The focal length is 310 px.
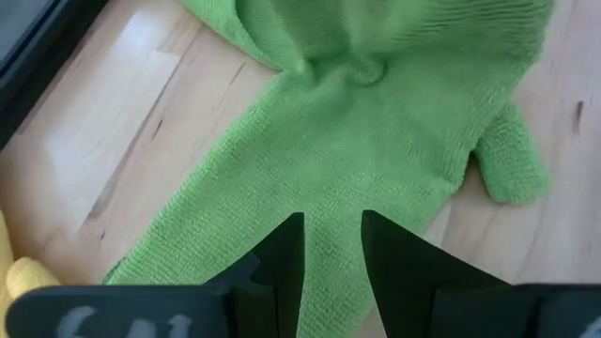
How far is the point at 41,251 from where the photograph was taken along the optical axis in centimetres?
16.6

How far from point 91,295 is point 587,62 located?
0.636 ft

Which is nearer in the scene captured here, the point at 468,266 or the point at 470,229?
the point at 468,266

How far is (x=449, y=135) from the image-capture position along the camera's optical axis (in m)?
0.122

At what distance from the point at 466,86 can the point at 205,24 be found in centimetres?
16.5

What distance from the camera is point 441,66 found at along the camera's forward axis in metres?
0.125

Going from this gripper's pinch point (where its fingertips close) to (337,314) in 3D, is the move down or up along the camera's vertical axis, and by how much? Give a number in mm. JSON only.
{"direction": "down", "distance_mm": 34}

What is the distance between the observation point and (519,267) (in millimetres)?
115

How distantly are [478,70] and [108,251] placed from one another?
7.58 inches

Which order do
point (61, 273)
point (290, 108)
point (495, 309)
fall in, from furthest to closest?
point (61, 273) > point (290, 108) > point (495, 309)

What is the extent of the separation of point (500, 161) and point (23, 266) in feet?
0.717

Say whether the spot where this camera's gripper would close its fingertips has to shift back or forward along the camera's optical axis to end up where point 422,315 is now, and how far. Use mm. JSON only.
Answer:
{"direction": "back", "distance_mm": 46}

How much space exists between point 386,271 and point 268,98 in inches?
3.56

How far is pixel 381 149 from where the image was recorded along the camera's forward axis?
0.431ft

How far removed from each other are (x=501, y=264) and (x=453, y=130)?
0.181ft

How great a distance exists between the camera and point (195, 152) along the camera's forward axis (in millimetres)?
166

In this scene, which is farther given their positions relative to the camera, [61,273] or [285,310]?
[61,273]

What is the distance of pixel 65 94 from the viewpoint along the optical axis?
0.677 feet

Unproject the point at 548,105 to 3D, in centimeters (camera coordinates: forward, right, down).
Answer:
(13.3, 10.9, -3.0)

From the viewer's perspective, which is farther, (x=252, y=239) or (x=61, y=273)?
(x=61, y=273)

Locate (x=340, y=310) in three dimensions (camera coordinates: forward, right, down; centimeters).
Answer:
(11.4, 1.4, 5.2)

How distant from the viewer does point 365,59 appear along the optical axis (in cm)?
14.2

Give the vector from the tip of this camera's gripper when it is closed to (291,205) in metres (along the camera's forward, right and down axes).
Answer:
(0.020, -0.015, -0.005)

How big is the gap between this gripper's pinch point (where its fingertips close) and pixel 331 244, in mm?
17

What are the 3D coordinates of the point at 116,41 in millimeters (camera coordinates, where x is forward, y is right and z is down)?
(214, -132, -93)

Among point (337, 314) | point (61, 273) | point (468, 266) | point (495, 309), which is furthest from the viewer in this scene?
point (61, 273)

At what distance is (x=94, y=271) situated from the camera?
15.4cm
